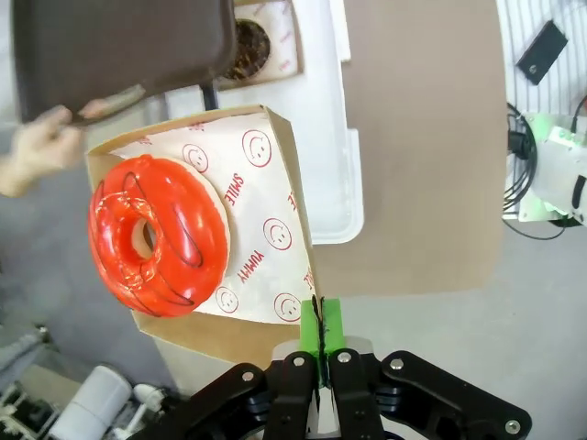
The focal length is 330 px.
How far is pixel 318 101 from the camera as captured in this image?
18.41 inches

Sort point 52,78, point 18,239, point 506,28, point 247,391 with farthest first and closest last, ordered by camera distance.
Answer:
point 18,239 > point 506,28 > point 52,78 > point 247,391

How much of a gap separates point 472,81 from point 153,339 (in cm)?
237.8

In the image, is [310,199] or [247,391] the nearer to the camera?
[247,391]

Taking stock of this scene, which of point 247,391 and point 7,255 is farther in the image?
point 7,255

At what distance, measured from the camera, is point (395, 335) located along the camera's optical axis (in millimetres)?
1610

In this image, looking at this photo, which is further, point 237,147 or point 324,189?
point 324,189

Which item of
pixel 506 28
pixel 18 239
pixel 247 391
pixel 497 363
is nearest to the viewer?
pixel 247 391

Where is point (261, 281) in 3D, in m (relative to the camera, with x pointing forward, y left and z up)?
(0.177, 0.016, -0.031)

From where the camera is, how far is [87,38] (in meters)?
0.294

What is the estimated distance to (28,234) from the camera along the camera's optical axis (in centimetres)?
201.9

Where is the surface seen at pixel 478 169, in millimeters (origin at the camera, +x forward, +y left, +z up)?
(469, -297, 88)

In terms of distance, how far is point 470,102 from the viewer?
43.1 centimetres

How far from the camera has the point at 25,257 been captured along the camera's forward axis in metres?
2.155

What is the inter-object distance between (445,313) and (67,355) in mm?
3345

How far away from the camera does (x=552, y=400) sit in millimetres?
1685

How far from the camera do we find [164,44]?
286mm

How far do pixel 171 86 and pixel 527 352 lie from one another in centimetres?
211.8

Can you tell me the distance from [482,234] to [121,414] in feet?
10.429

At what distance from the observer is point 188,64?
28.9 centimetres

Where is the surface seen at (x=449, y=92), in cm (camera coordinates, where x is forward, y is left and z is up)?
(43.1, -23.5, 19.7)

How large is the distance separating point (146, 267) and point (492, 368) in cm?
207.8

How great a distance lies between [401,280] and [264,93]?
397mm
